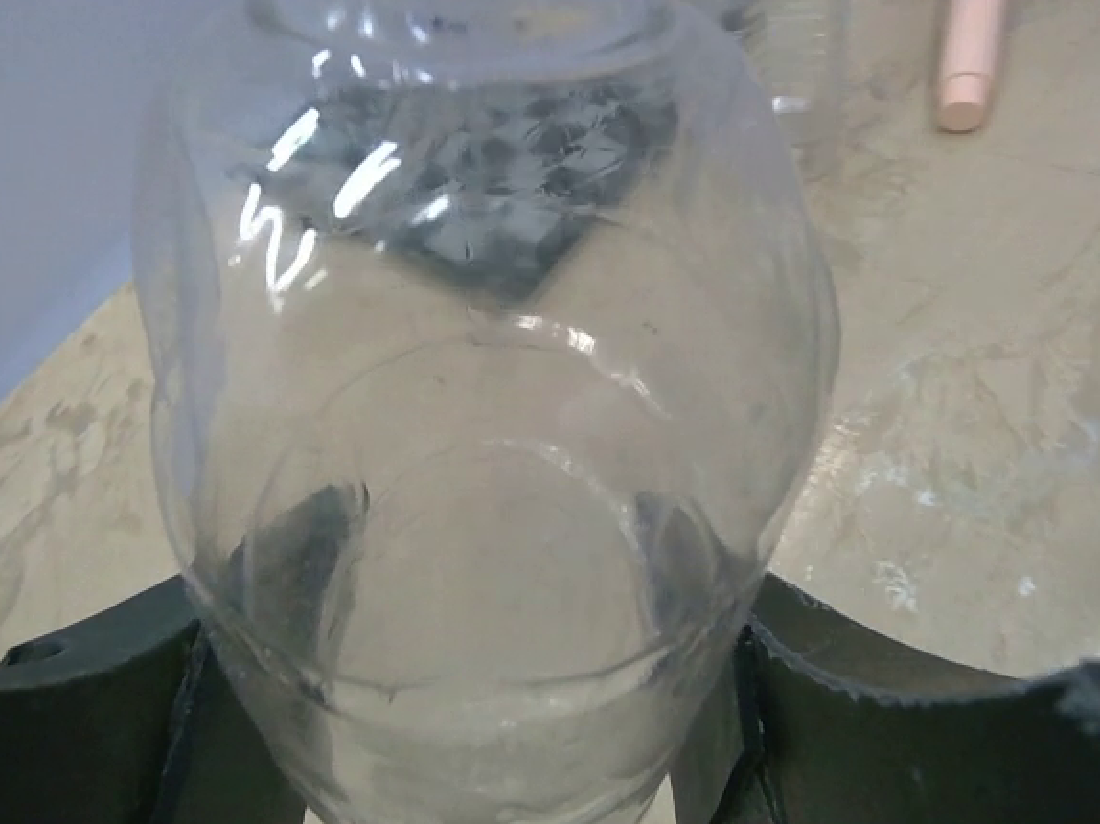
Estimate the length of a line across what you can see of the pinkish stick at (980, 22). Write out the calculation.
Real size: about 3.3 cm
Endpoints: (946, 18), (1002, 26)
Size in the image = sqrt((1002 - 946)^2 + (26 - 18)^2) = 57 px
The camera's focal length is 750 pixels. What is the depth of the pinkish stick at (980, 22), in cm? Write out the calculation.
Depth = focal length * real size / size in the image = 750 * 3.3 / 57 = 43.4 cm
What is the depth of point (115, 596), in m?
0.455
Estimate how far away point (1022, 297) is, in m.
0.389
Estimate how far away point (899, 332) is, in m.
0.399
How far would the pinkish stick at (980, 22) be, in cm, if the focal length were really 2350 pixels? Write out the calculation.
Depth = focal length * real size / size in the image = 2350 * 3.3 / 57 = 136.1 cm
